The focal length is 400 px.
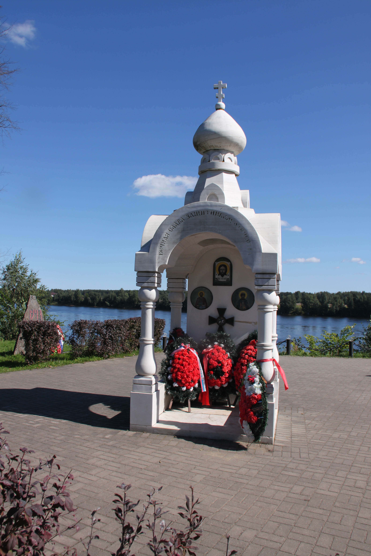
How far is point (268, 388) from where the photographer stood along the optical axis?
577 centimetres

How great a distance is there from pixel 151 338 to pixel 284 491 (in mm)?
2979

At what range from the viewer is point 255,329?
24.4 ft

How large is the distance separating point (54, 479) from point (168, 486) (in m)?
1.25

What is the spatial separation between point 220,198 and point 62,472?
15.9 feet

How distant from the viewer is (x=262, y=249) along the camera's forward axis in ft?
19.7

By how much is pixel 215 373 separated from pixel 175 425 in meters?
1.17

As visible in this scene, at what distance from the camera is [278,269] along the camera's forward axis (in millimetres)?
6766

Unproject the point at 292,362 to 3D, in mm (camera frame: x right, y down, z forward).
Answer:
(3898, 3073, 14516)

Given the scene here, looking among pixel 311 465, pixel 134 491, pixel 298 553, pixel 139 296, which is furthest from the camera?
pixel 139 296

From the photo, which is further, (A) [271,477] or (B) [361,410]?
(B) [361,410]

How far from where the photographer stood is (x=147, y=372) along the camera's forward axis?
623 centimetres

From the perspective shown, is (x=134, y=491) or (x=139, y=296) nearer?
(x=134, y=491)

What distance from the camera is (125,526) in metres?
2.06

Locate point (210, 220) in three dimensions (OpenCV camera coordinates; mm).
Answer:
(387, -897, 6242)

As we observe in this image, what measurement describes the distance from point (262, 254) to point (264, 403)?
2.14 meters

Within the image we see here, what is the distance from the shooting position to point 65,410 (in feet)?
23.9

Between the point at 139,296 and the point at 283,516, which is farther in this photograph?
the point at 139,296

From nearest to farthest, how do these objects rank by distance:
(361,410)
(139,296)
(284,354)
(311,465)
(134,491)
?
1. (134,491)
2. (311,465)
3. (139,296)
4. (361,410)
5. (284,354)

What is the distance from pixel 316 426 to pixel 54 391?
18.1 feet

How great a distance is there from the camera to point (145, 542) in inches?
132

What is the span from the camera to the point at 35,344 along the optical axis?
12336mm

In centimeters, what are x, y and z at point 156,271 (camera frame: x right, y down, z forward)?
(-47, -10, 640)
